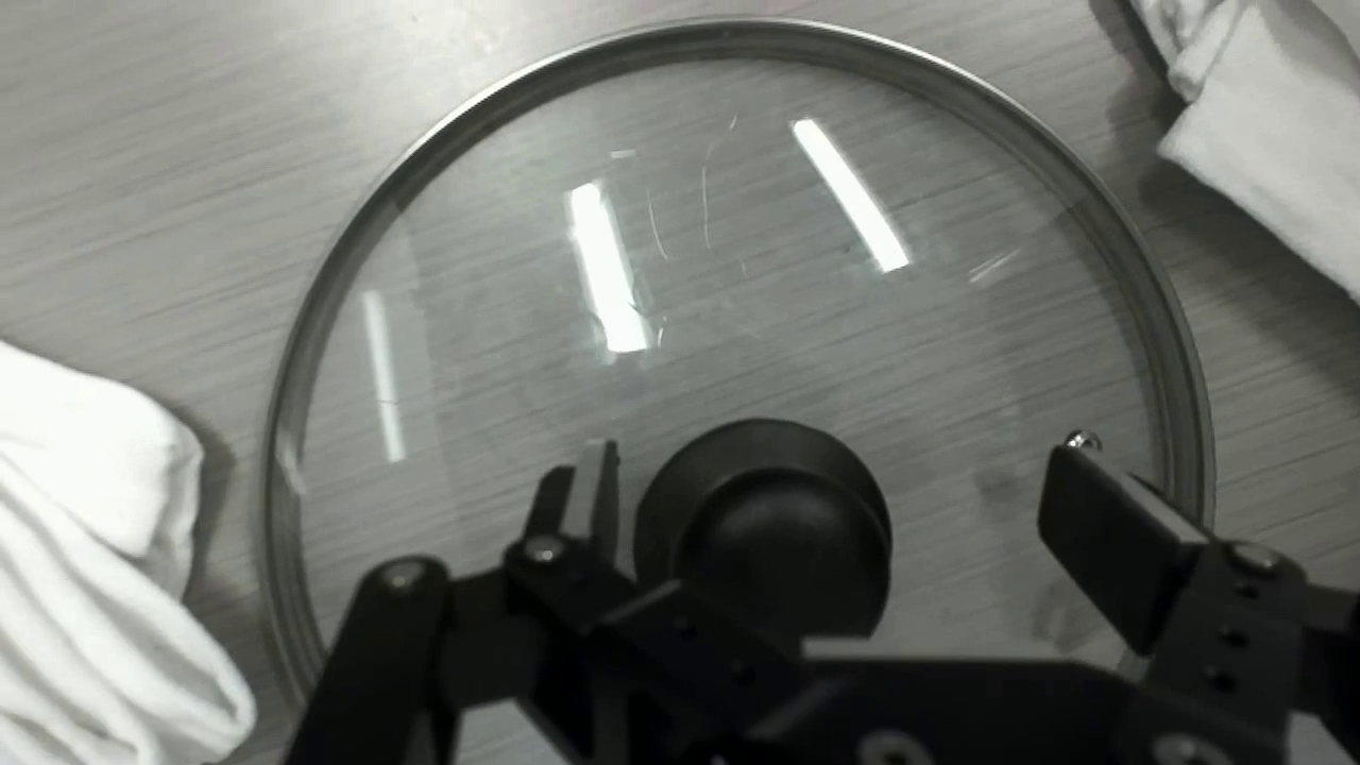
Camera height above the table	207 mm
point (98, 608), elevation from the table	29 mm
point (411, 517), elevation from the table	0 mm
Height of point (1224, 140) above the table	22 mm
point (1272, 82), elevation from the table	20 mm
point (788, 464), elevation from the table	49 mm
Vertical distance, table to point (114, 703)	38 mm
